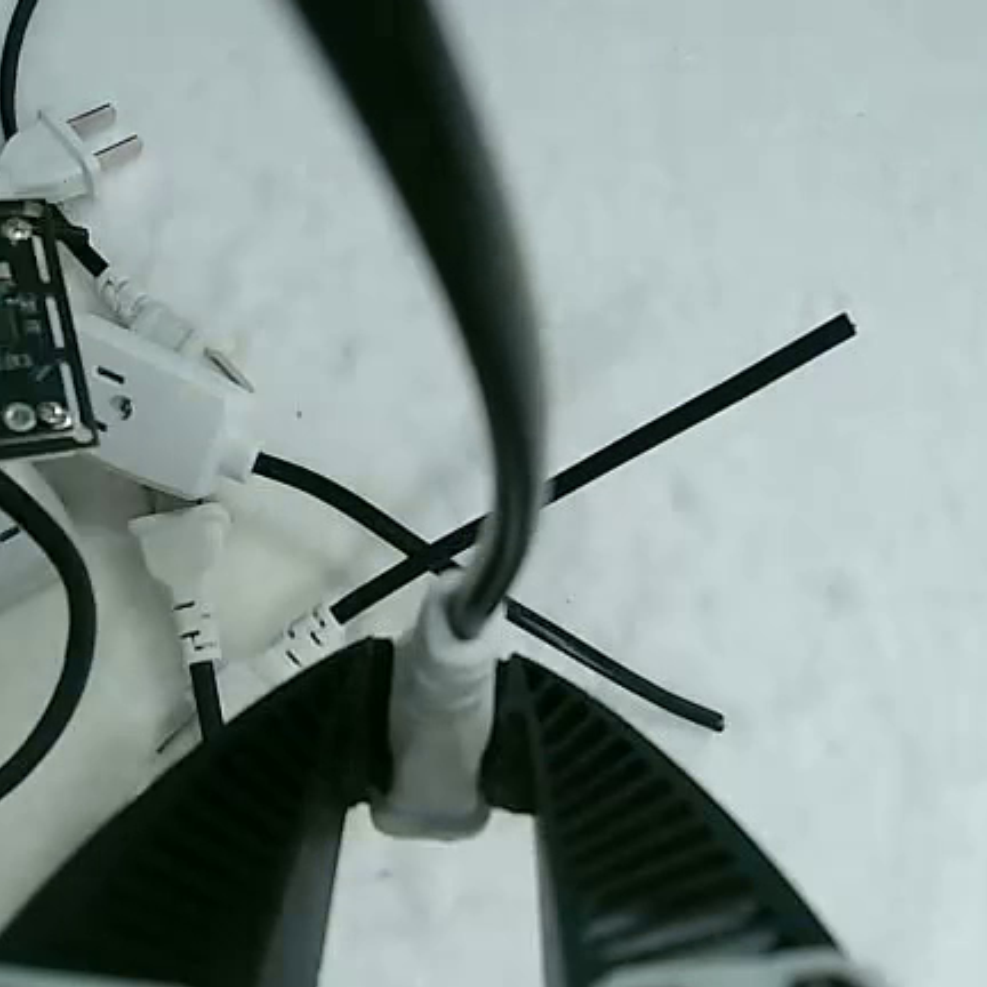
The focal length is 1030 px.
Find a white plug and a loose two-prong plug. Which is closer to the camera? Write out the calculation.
White plug: pixel (432, 741), depth ≈ 12.4 cm
Loose two-prong plug: pixel (58, 161), depth ≈ 27.2 cm
Comparison: 12.4 < 27.2
Answer: white plug
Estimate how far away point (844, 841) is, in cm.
24.7
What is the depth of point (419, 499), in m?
0.27
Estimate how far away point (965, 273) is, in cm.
28.0
